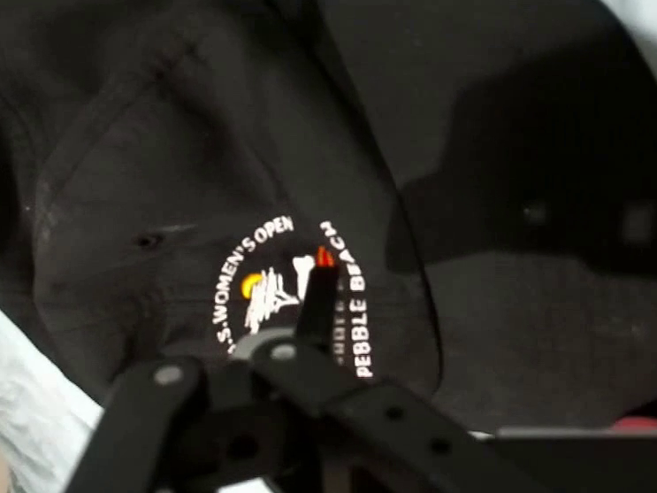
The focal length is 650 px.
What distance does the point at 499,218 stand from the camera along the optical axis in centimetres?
17.1

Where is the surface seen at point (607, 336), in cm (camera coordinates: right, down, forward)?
(7.3, 2.4, 16.5)

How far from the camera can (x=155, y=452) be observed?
94 millimetres

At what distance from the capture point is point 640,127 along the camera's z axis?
147 millimetres

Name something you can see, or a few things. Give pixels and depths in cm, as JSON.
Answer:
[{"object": "black cap", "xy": [325, 172], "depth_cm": 18.8}]

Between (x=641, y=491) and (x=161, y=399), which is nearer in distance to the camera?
(x=641, y=491)

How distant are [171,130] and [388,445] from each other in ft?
0.472

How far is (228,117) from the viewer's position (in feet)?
0.654

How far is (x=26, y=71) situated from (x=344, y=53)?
0.110 metres

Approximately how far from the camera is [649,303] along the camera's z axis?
157mm

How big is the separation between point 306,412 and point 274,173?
109 millimetres

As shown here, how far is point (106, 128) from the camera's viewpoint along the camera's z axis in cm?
20.7

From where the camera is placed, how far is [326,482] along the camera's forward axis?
0.099 metres

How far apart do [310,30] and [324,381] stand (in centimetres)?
11.9

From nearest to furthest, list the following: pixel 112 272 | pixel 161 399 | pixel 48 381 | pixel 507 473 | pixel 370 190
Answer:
pixel 507 473
pixel 161 399
pixel 370 190
pixel 112 272
pixel 48 381

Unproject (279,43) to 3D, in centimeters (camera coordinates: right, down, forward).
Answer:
(-1.4, -5.9, 18.9)

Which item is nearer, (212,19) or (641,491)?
(641,491)

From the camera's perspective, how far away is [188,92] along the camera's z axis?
0.201 metres
